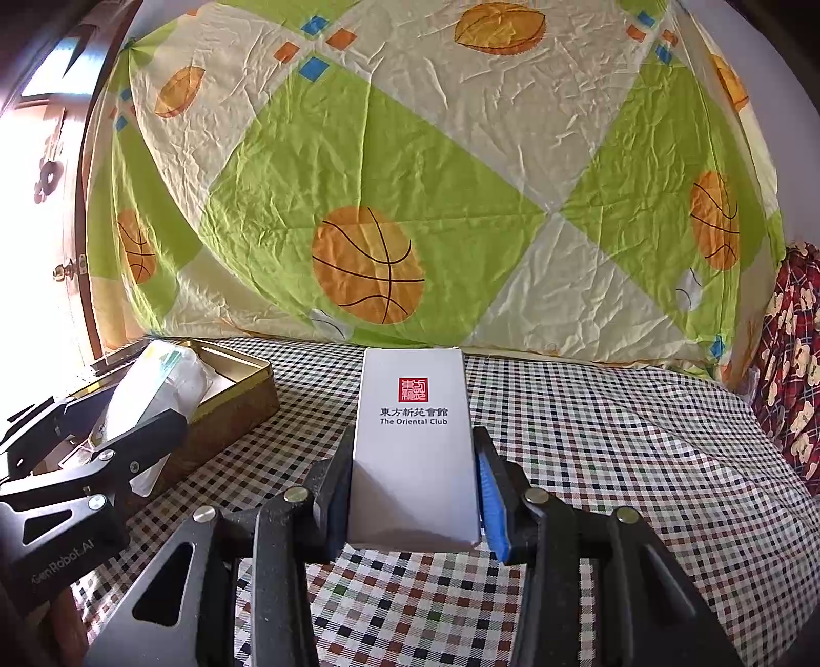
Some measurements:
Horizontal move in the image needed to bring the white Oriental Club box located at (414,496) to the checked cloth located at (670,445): right.
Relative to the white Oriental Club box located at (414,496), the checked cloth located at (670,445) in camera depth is farther.
